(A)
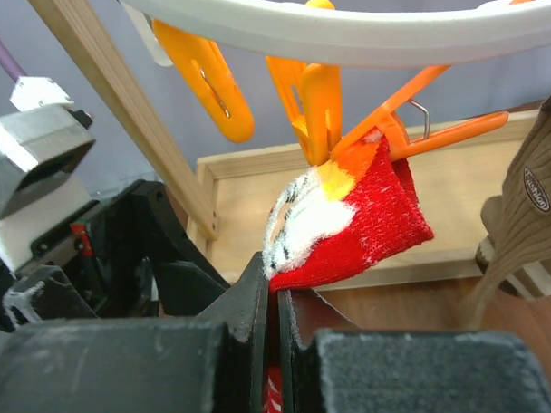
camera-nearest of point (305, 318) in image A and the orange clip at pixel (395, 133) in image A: Point (305, 318) in image A.
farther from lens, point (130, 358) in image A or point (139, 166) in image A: Point (139, 166) in image A.
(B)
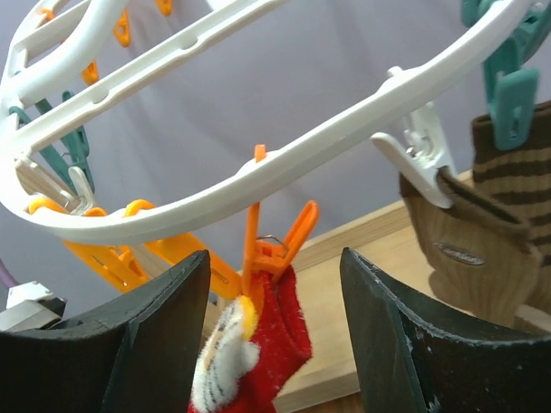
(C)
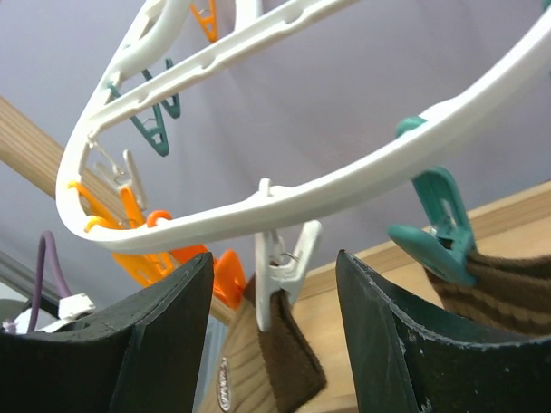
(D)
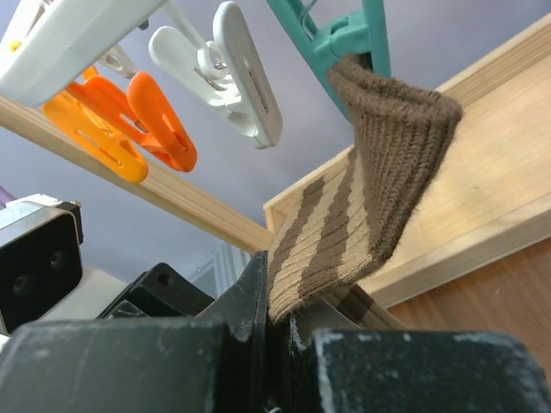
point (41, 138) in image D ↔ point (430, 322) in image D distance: 34.6 cm.
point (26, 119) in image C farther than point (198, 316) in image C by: 21.3 cm.
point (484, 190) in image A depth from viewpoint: 52.7 cm.
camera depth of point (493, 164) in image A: 55.1 cm.
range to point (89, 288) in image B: 66.3 cm.
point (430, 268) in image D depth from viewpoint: 38.5 cm.
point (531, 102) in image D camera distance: 44.3 cm.
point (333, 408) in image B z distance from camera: 44.4 cm.
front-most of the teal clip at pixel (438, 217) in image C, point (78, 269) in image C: The teal clip at pixel (438, 217) in image C.
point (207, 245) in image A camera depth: 55.3 cm.
